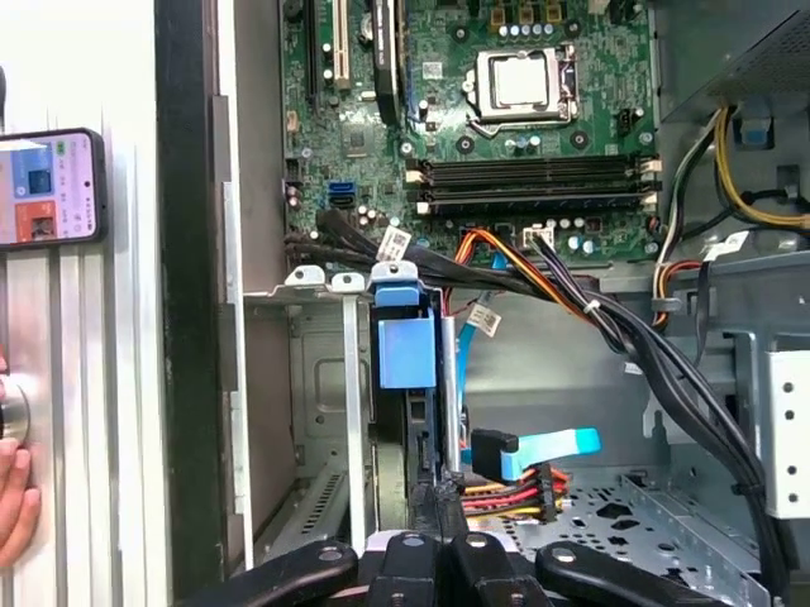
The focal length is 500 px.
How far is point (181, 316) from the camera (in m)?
0.174
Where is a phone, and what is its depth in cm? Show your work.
Pixel: (52, 171)
Edge pixels: (53, 132), (53, 244)
Apparent span = 244 - 132 = 112 px
True span: about 7.8 cm
Distance = focal length * true span / apparent span = 500 * 7.8 / 112 = 34.8 cm
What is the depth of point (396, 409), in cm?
19.4
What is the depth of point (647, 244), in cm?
32.5
